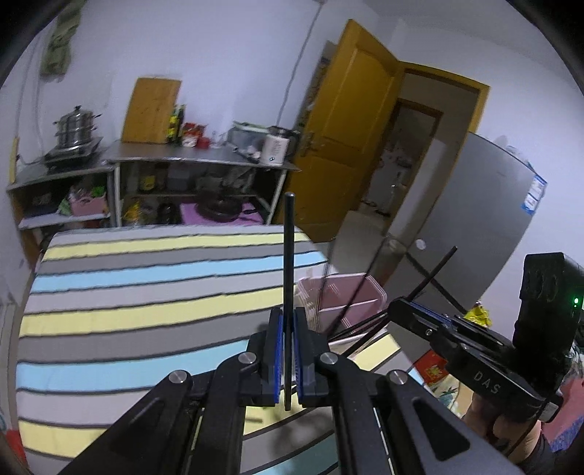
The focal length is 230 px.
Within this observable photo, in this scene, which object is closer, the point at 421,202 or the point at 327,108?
the point at 327,108

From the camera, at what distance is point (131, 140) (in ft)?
3.378

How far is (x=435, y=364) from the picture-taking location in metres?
1.041

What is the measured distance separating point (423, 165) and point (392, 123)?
96.1cm

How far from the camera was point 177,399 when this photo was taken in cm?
5.5

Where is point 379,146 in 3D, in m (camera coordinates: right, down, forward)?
(1.397, -1.690, 2.985)

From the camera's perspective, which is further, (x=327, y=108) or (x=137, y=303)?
(x=327, y=108)

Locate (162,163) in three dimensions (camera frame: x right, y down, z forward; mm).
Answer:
(-830, -603, 1208)

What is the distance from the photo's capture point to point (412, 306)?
15.0 centimetres

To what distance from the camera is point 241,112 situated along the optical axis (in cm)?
137.0

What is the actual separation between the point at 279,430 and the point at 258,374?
26.8 centimetres

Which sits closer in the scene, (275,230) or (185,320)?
(185,320)

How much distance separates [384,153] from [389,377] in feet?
12.876

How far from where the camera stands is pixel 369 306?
1.197 ft

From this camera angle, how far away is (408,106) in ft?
7.872

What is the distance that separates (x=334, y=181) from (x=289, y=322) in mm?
1868

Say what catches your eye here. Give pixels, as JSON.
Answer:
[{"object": "black chopstick", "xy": [288, 277]}]

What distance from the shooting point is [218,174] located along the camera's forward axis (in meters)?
1.519
